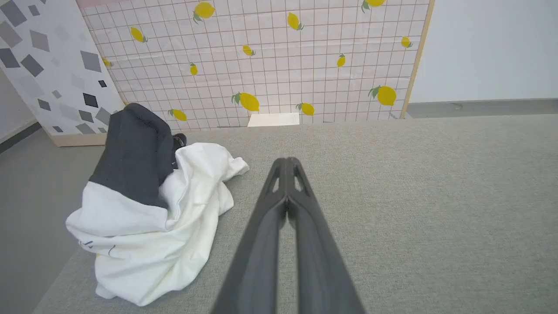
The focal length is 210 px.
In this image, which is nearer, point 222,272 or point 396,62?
point 222,272

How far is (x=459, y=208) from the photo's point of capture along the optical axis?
0.25m

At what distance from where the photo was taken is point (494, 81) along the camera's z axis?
1.01 m

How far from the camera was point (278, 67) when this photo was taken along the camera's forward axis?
2.849 feet

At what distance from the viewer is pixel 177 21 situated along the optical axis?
782 mm

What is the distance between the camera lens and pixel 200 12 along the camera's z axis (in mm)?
764

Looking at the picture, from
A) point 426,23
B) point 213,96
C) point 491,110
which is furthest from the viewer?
point 491,110

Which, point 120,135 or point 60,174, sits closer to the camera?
point 120,135

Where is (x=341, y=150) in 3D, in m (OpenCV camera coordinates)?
(0.111, 0.003, 0.369)

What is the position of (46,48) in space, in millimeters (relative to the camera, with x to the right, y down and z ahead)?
(-957, -417, 842)

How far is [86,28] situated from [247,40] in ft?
2.05

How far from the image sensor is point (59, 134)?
3.683 feet

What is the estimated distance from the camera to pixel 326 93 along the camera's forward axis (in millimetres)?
922

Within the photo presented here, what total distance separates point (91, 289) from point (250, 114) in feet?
2.76

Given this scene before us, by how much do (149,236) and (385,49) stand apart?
3.045ft

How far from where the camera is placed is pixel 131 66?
89.1 centimetres

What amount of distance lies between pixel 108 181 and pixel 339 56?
2.761 ft

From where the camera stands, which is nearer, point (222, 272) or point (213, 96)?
point (222, 272)

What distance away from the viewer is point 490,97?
41.77 inches

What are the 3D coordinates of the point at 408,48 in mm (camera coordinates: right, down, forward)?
(501, -381, 800)

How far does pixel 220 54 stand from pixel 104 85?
561 mm

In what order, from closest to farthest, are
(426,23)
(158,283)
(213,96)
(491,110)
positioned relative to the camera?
(158,283), (426,23), (213,96), (491,110)

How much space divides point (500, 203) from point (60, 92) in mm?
1505
